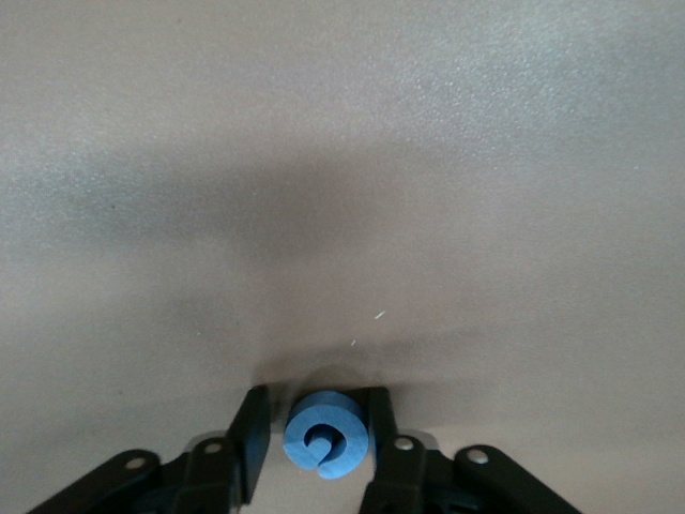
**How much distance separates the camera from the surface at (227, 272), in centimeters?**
Somewhere near 14.4 cm.

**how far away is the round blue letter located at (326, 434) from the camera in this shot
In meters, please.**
Its depth is about 0.152 m.

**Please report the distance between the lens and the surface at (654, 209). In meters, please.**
0.136 m, roughly.

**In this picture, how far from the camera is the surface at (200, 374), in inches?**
Roughly 6.1 in.

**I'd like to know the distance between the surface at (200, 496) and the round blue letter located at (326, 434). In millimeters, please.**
I'd say 69 mm.

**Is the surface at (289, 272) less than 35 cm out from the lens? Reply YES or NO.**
YES.

